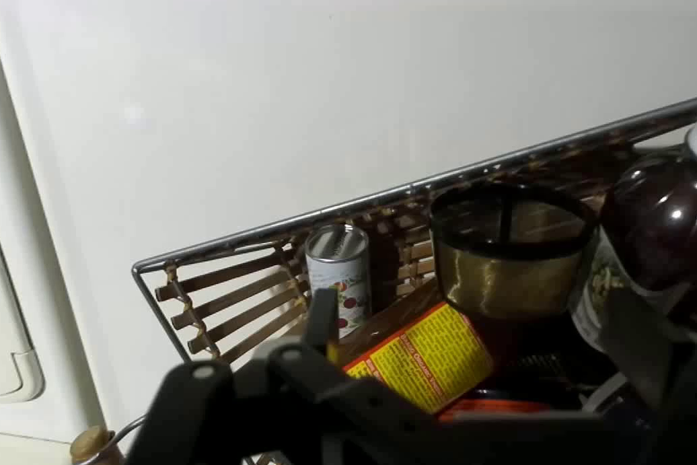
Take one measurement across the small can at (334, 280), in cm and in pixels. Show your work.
Actual size: about 3.8 cm
Opposite edges: (308, 281), (370, 280)
Size in pixels = sqrt((370 - 308)^2 + (281 - 280)^2) = 62 px
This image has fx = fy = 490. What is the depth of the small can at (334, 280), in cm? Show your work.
Depth = focal length * actual size / size in pixels = 490 * 3.8 / 62 = 30.0 cm
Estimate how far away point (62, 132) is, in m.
0.342
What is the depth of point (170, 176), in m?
0.340
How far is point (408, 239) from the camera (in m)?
0.319
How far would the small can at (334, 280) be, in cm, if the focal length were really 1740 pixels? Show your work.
Depth = focal length * actual size / size in pixels = 1740 * 3.8 / 62 = 106.6 cm
